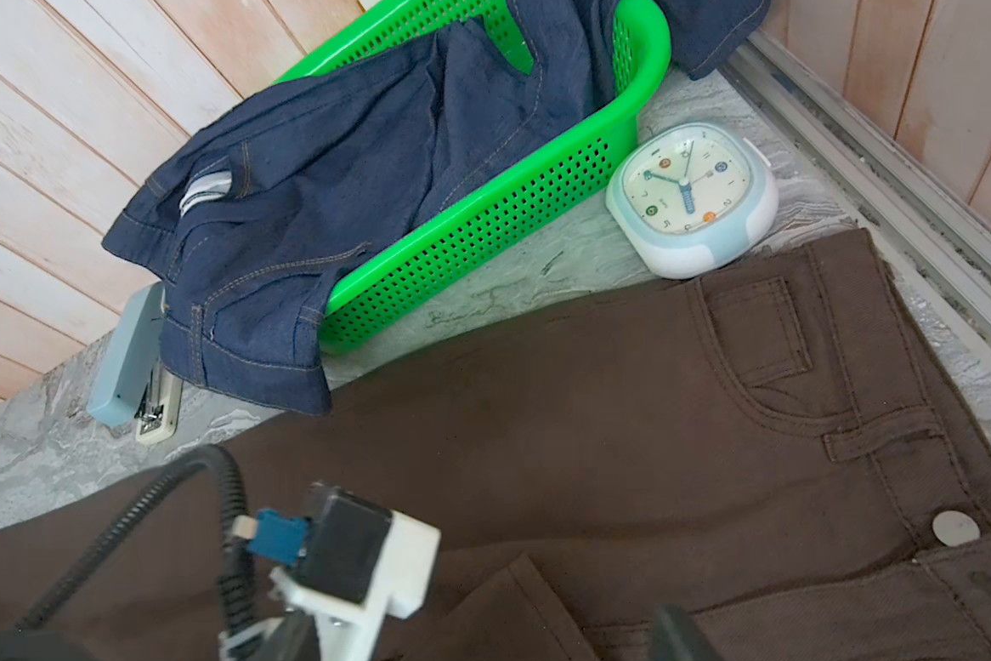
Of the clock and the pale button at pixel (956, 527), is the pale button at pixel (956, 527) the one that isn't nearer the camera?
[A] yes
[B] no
[B]
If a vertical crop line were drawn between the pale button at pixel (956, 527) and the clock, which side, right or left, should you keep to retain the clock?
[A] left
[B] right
[A]
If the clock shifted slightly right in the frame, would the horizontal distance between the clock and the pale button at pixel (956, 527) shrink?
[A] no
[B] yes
[B]
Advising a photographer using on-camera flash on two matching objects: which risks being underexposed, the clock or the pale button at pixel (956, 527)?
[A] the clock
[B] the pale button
[A]
